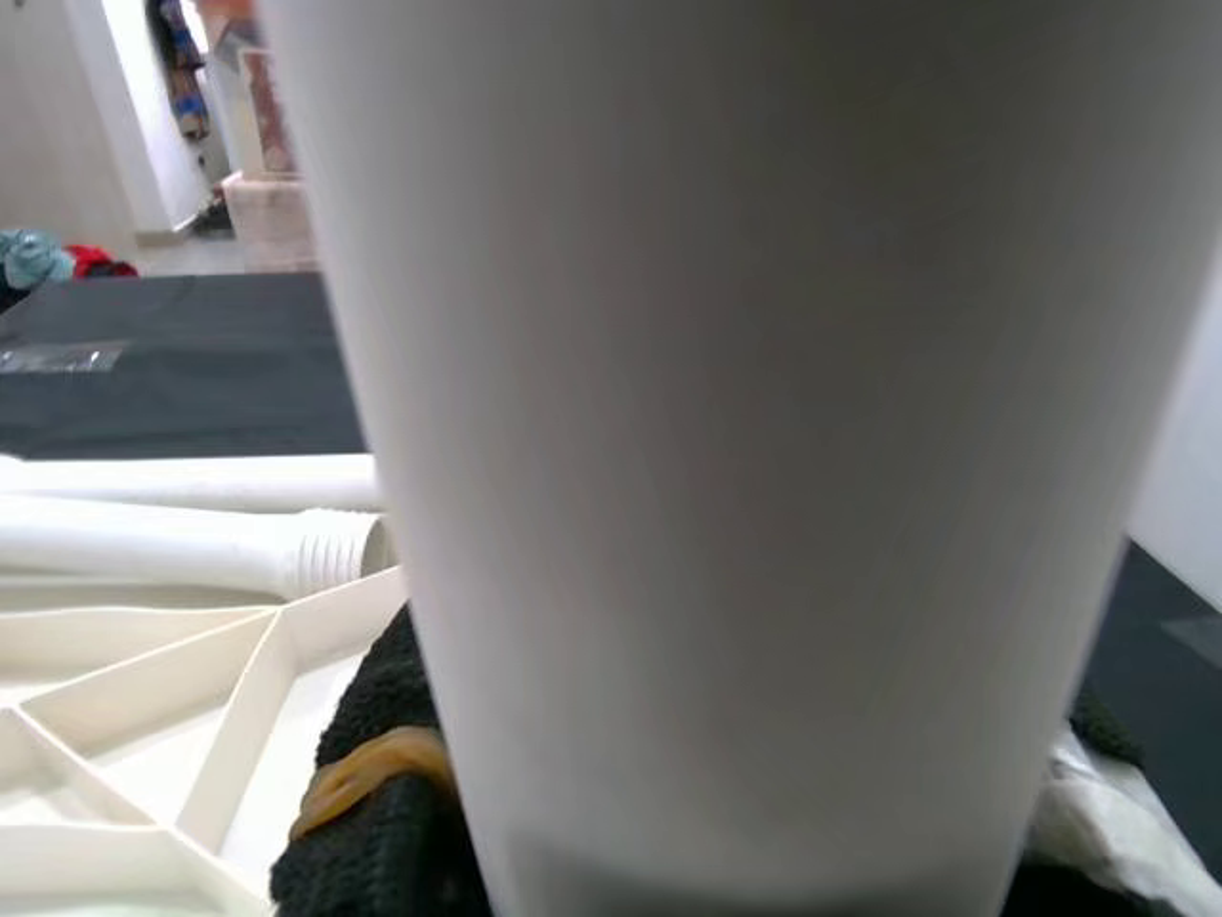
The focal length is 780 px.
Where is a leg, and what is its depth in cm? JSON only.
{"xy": [745, 440], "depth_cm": 4.2}
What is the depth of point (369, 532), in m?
0.35
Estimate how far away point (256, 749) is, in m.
0.28
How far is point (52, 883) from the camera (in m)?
0.23
